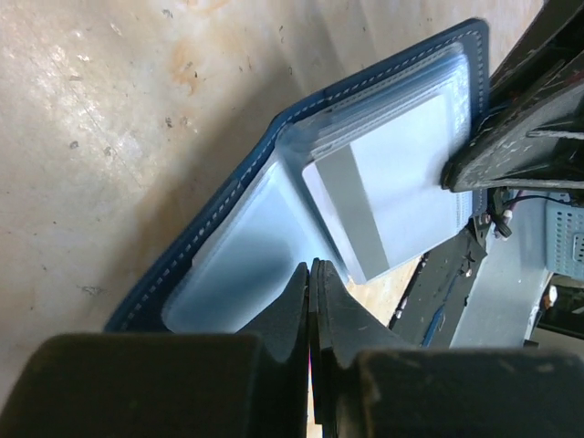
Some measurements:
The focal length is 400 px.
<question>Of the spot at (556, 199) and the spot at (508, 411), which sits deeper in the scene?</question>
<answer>The spot at (556, 199).</answer>
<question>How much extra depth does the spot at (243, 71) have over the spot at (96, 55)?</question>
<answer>36 mm.</answer>
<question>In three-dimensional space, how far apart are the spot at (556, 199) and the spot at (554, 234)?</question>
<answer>84 mm.</answer>
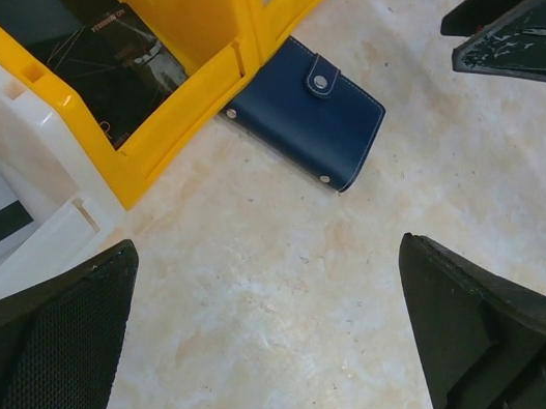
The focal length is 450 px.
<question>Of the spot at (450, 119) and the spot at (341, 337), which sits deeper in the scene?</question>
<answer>The spot at (450, 119).</answer>
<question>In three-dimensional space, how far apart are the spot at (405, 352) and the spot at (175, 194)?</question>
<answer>176 mm.</answer>
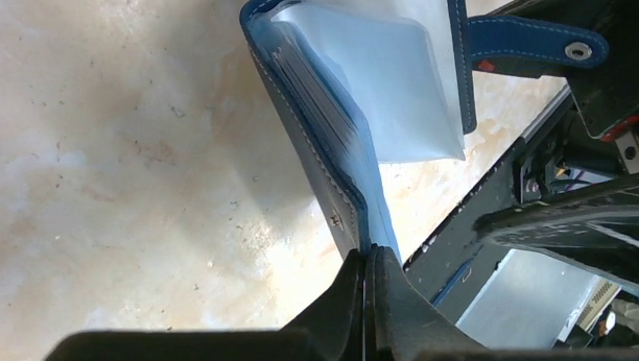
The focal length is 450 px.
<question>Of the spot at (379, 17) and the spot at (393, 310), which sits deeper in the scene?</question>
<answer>The spot at (379, 17).</answer>
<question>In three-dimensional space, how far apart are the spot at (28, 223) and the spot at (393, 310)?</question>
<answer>120 mm.</answer>
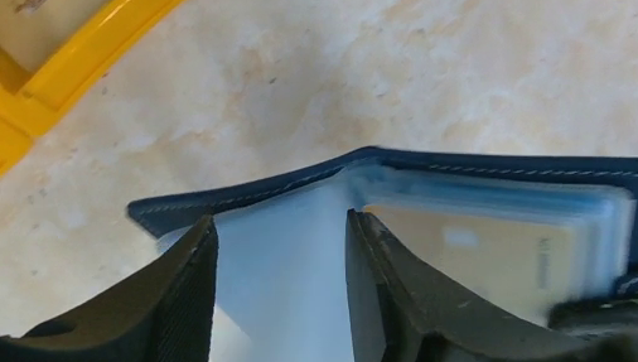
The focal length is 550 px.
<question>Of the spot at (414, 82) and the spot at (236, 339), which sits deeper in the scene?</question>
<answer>The spot at (414, 82).</answer>
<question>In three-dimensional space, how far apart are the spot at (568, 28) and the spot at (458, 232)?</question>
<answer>318 mm.</answer>
